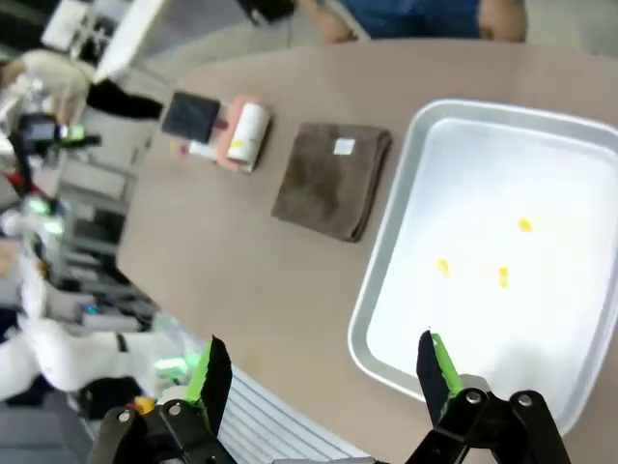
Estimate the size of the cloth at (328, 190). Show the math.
Real size ≈ 16.7 cm
Edge pixels: (315, 231), (349, 125)
Apparent size = √((349 - 315)² + (231 - 125)²) = 111 px
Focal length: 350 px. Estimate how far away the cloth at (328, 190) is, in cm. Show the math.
Depth = focal length · real size / apparent size = 350 · 16.7 / 111 = 52.7 cm
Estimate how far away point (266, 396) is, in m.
0.698
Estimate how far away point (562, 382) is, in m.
0.288
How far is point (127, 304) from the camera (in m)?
2.254
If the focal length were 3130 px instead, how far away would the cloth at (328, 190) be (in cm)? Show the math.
Depth = focal length · real size / apparent size = 3130 · 16.7 / 111 = 470.9 cm
